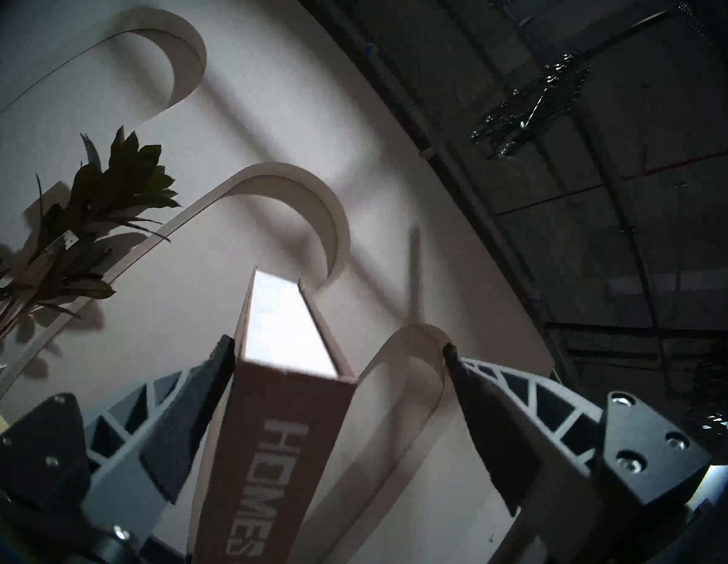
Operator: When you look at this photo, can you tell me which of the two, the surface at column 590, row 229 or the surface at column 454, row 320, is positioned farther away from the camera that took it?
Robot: The farther one is the surface at column 590, row 229.
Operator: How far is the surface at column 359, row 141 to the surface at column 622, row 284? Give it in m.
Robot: Close to 4.11 meters.
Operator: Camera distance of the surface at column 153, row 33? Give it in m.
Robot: 1.42 meters.
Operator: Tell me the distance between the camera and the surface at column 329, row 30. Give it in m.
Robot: Somewhere near 1.87 meters.
